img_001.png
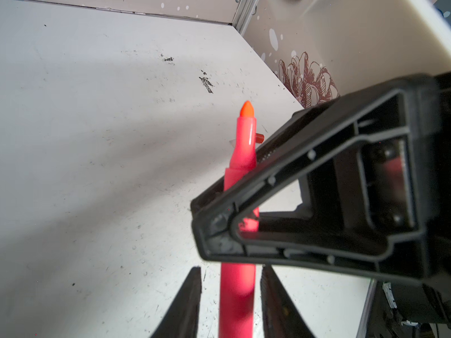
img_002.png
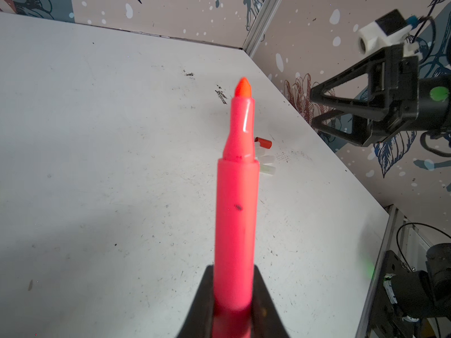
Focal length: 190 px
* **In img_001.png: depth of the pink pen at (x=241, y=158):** 8.3 centimeters
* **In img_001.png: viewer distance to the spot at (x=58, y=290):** 17.8 centimeters
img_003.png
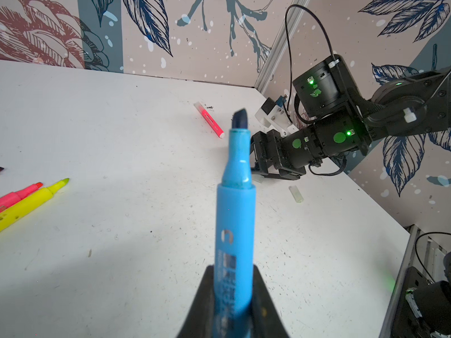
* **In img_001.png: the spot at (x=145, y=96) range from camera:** 32.8 centimeters
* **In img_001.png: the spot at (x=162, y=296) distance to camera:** 20.7 centimeters
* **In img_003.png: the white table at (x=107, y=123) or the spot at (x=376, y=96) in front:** the spot at (x=376, y=96)
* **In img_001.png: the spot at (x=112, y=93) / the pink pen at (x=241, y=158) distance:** 30.6 centimeters
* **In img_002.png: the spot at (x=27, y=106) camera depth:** 25.7 centimeters
